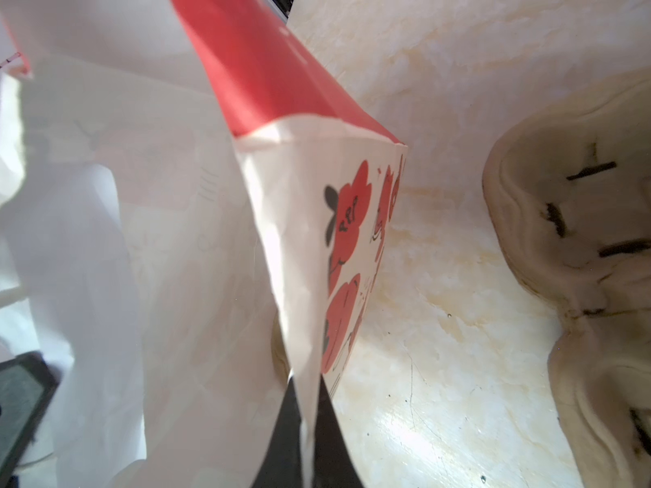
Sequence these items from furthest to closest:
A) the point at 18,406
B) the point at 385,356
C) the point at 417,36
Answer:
the point at 417,36 > the point at 385,356 > the point at 18,406

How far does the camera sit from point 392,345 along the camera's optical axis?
1.023ft

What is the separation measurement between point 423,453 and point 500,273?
0.579 ft

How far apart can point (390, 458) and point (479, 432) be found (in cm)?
9.2

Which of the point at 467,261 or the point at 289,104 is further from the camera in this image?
the point at 467,261

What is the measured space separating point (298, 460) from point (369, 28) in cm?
51.1

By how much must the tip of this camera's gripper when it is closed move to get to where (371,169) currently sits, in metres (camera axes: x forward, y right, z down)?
(0.004, 0.023, -0.073)

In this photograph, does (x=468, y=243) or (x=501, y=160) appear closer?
(x=501, y=160)

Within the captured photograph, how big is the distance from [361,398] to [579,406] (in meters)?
0.224

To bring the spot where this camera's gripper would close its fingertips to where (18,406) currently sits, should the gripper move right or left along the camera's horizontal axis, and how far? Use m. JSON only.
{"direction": "left", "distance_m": 0.107}

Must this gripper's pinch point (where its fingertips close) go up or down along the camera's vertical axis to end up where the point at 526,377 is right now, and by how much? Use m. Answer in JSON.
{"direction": "down", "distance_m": 0.056}

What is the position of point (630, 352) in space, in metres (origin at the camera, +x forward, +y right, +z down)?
(0.127, 0.128, 0.043)

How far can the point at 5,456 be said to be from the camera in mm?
93

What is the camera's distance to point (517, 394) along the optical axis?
246 millimetres

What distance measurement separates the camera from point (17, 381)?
0.310 ft

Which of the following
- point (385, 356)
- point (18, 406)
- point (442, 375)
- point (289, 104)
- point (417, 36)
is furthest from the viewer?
point (417, 36)

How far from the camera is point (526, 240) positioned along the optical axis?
0.527 feet

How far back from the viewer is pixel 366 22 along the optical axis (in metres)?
0.425

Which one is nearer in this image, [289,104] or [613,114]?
[289,104]

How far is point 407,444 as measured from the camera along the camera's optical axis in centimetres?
28.5

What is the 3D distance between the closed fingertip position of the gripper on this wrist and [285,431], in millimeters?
27

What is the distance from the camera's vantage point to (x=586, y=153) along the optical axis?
0.162 m

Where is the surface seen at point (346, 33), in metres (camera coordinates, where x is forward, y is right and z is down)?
(0.447, 0.033, -0.327)

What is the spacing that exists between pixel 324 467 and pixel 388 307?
271 millimetres

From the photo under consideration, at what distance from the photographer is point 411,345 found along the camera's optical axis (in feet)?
0.985

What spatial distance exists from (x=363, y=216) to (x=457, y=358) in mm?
228

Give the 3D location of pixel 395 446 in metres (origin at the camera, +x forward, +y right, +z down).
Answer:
(0.291, 0.070, 0.192)
